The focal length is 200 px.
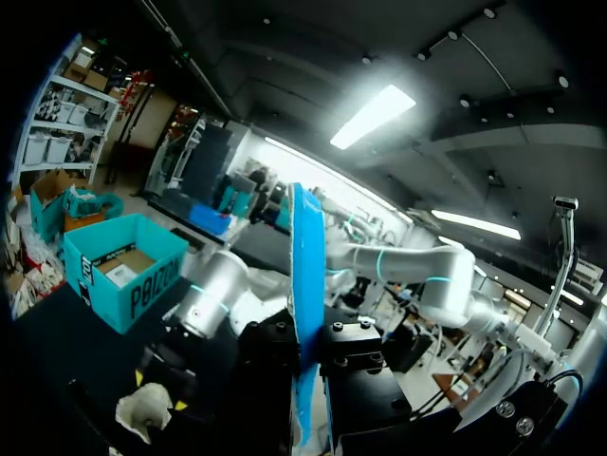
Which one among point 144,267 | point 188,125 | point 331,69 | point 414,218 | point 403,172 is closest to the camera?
point 144,267

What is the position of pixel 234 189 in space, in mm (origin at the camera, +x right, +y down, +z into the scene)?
(-748, -449, 1892)

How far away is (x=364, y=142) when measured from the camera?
366.8 centimetres

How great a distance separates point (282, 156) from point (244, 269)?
4586mm

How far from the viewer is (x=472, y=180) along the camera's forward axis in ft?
8.316

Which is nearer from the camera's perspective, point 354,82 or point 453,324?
point 453,324

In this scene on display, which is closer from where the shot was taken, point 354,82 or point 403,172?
point 354,82

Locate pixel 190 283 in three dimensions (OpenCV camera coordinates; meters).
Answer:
(-0.483, 0.200, 0.696)

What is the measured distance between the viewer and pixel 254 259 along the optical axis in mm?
1374

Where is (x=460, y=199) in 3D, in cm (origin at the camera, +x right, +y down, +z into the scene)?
(332.9, -75.3, 346.1)

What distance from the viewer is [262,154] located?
4.494 metres

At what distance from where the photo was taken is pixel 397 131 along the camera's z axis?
8.927ft

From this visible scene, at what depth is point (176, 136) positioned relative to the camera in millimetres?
3111

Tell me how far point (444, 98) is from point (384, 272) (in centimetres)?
240.1

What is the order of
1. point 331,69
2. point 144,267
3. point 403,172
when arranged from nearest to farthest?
point 144,267 < point 331,69 < point 403,172

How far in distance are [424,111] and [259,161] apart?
371.7 centimetres

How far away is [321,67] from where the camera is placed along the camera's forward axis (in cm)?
213.4

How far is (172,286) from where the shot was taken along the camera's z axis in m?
0.606

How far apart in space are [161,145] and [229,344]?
4349mm

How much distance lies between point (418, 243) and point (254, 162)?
16.529ft

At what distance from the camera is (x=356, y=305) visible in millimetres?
2497

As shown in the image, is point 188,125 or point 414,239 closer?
point 188,125

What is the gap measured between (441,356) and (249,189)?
3830mm
